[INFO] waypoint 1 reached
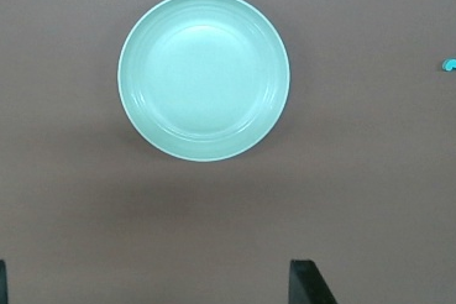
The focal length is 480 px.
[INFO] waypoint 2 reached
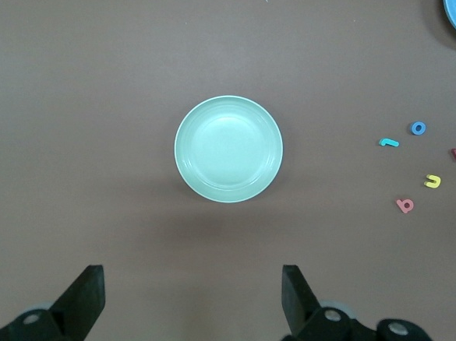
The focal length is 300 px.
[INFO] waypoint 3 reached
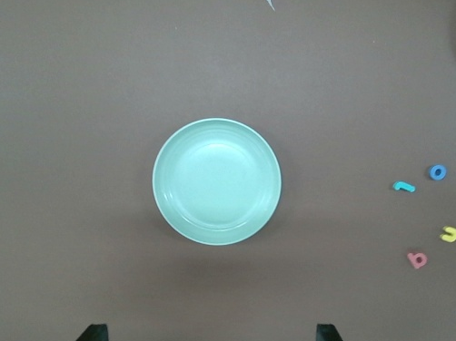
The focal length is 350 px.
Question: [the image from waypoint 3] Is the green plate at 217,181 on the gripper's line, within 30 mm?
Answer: no

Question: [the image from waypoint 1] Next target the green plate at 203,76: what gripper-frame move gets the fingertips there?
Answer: 38 mm to the right, 42 mm up and 412 mm forward in the gripper frame.

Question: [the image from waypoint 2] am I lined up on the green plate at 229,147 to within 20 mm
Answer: no

